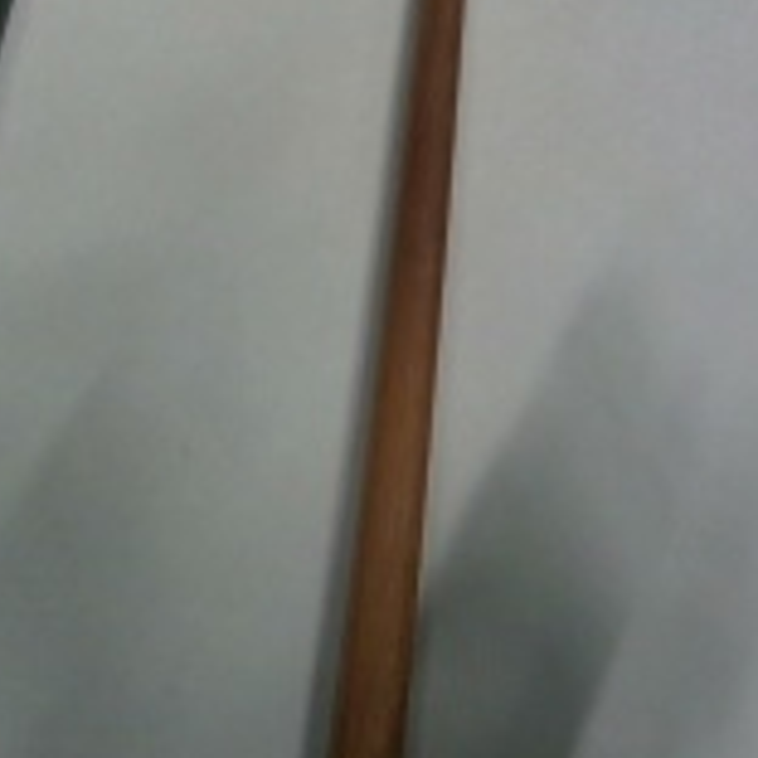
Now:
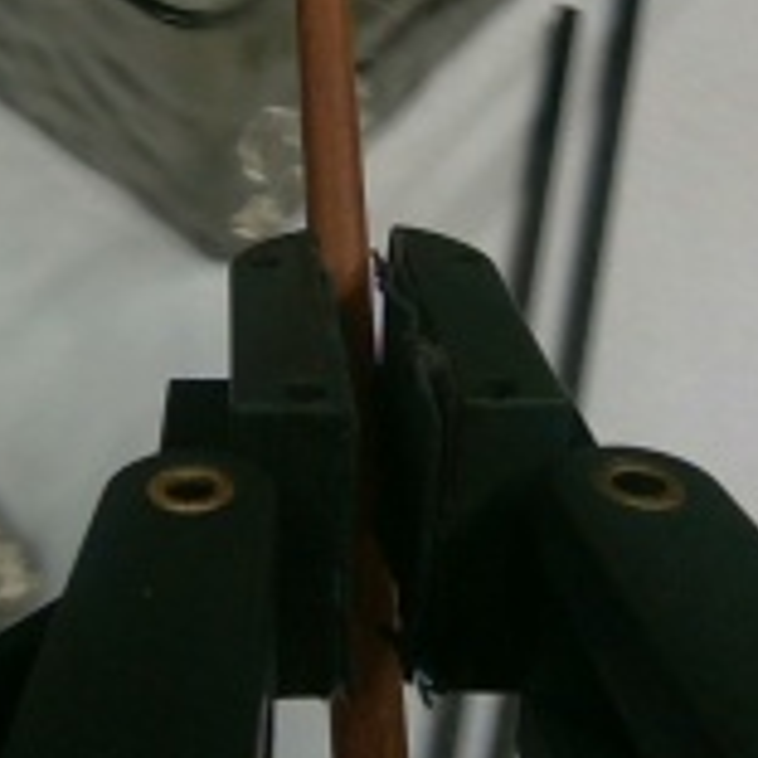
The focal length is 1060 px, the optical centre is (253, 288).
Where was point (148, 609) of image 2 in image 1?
on the gripper
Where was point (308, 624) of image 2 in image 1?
on the gripper
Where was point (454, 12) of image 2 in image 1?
out of view
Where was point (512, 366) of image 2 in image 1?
on the gripper
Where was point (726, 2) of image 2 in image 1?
out of view
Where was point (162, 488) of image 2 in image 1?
on the gripper
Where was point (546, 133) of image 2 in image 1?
out of view
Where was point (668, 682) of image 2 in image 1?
on the gripper
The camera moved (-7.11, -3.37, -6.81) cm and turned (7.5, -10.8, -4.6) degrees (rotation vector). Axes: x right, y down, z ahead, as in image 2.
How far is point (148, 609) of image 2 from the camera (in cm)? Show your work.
Same point in image 1: it moves with the camera, so can't triangulate
Estimated depth ~ 6.1 cm
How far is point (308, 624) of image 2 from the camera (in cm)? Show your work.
Same point in image 1: it moves with the camera, so can't triangulate
Estimated depth ~ 7.8 cm
